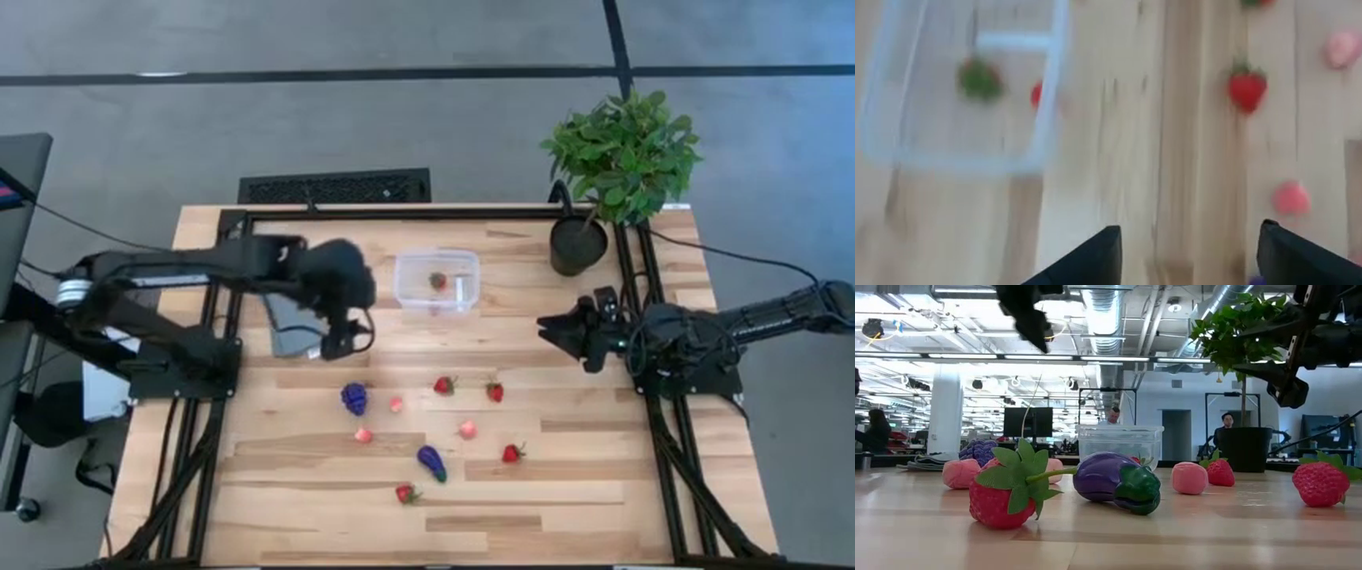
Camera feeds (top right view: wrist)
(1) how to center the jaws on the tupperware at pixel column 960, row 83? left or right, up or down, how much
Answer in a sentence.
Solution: The offset is 18.3 cm to the left and 2.4 cm up.
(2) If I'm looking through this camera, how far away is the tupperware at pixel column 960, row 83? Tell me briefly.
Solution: About 32.0 cm from the camera.
